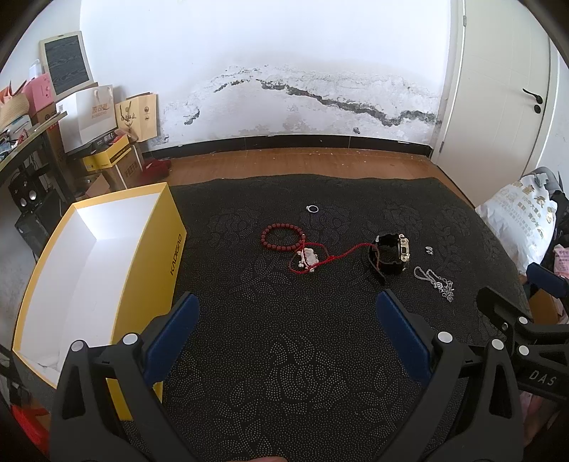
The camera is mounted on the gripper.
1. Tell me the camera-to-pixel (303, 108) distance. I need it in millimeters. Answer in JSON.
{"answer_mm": 1365}
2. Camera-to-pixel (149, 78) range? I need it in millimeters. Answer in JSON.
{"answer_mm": 1031}
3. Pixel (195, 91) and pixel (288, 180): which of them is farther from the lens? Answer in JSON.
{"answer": "pixel (195, 91)"}
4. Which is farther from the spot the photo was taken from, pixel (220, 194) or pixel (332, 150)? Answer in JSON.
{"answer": "pixel (332, 150)"}
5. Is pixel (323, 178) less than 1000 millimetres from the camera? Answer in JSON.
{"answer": true}
